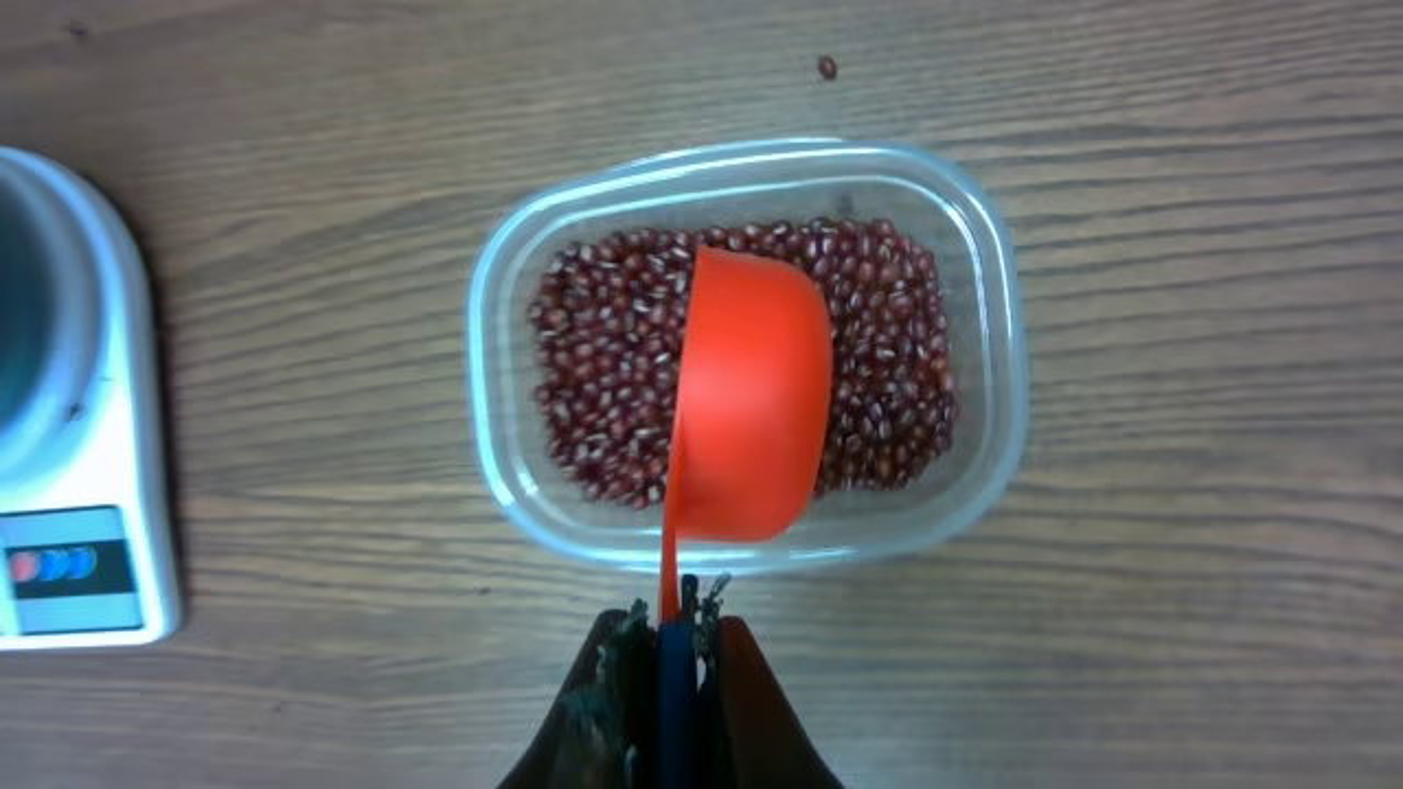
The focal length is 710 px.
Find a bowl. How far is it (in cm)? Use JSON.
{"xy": [777, 178], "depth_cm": 20.4}
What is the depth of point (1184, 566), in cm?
24.7
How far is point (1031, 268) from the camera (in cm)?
25.6
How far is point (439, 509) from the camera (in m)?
0.29
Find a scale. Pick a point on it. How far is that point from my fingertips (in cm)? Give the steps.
Where the fingertips would meet: at (694, 652), depth ≈ 9.5 cm
Scale: at (90, 595), depth ≈ 30.2 cm
Ahead = object depth - fingertip depth = 30.2 - 9.5 = 20.7 cm
Right of the fingertips ≈ -25.9 cm
Down from the fingertips ≈ 5.3 cm
Distance = sqrt(ahead^2 + right^2 + down^2) = sqrt(20.7^2 + (-25.9)^2 + 5.3^2) = 33.6 cm
